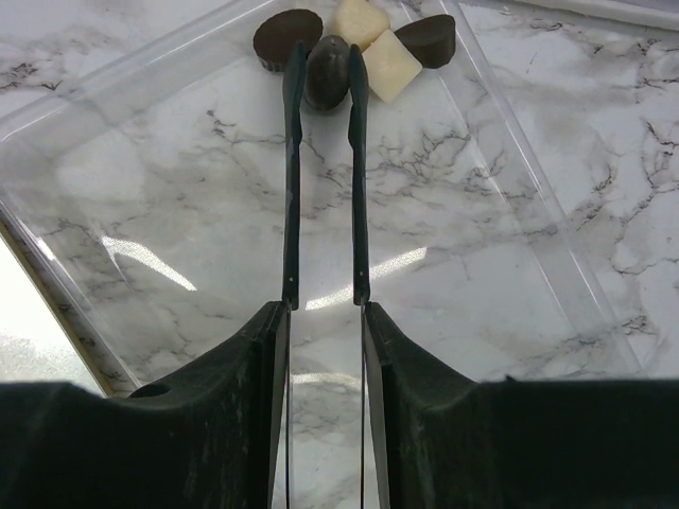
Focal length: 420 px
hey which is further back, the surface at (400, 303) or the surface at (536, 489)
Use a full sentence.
Of the surface at (400, 303) and the surface at (536, 489), the more distant from the viewpoint is the surface at (400, 303).
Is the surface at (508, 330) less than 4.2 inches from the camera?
Nope
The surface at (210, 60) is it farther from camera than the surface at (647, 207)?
Nope
